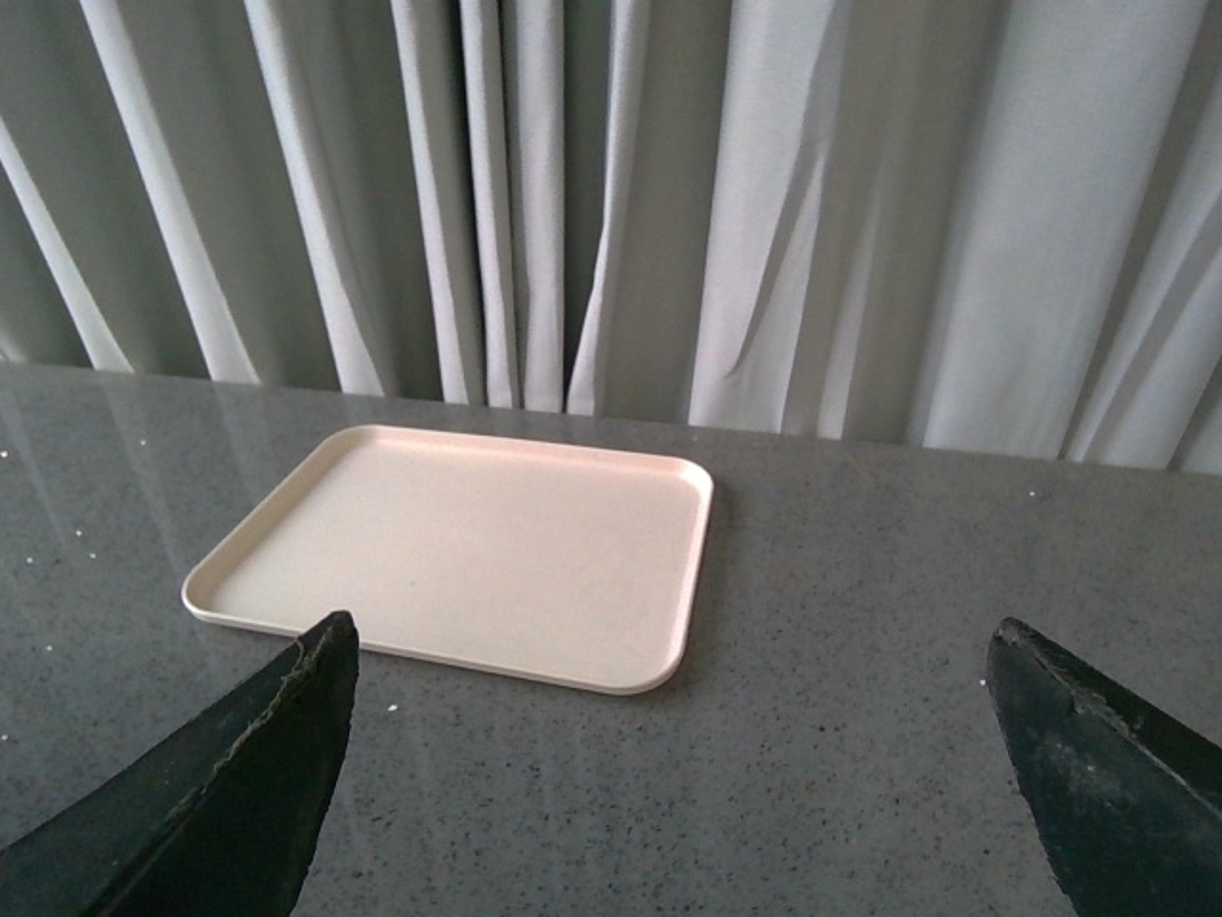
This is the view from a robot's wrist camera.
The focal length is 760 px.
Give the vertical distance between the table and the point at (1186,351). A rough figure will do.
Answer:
0.11 m
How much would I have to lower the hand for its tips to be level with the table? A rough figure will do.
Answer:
0.24 m
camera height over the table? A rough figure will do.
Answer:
0.31 m
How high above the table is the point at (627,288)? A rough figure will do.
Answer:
0.12 m
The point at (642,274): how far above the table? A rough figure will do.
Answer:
0.13 m
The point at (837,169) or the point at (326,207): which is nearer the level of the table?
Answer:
The point at (326,207)
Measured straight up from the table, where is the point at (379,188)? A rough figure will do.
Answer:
0.18 m
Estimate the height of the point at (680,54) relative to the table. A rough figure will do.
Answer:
0.28 m
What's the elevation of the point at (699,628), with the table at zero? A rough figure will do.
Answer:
0.00 m
